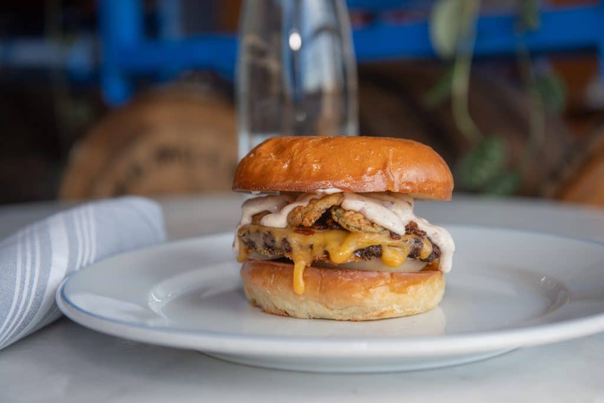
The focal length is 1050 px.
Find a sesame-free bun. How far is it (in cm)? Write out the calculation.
Position in the image: (345, 167)
Edge pixels: (238, 166), (450, 171)
Size in pixels = √((450 − 238)² + (171 − 166)²) = 212 px
Physical size ≈ 10.5 cm
Distance = focal length × physical size ÷ size in pixels = 1050 × 10.5 ÷ 212 = 52.0 cm
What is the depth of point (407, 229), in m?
0.538
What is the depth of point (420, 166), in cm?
52.9
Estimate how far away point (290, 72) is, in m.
0.788
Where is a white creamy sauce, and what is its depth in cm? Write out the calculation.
Position in the image: (361, 204)
Edge pixels: (246, 202), (449, 233)
Size in pixels = √((449 − 246)² + (233 − 202)²) = 205 px
Physical size ≈ 10.5 cm
Distance = focal length × physical size ÷ size in pixels = 1050 × 10.5 ÷ 205 = 53.8 cm
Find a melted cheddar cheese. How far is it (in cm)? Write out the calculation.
Position in the image: (333, 248)
Edge pixels: (239, 246), (431, 248)
Size in pixels = √((431 − 239)² + (248 − 246)²) = 192 px
Physical size ≈ 9.6 cm
Distance = focal length × physical size ÷ size in pixels = 1050 × 9.6 ÷ 192 = 52.5 cm
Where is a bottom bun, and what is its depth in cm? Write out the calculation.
Position in the image: (341, 292)
Edge pixels: (245, 288), (442, 295)
Size in pixels = √((442 − 245)² + (295 − 288)²) = 197 px
Physical size ≈ 9.9 cm
Distance = focal length × physical size ÷ size in pixels = 1050 × 9.9 ÷ 197 = 52.8 cm
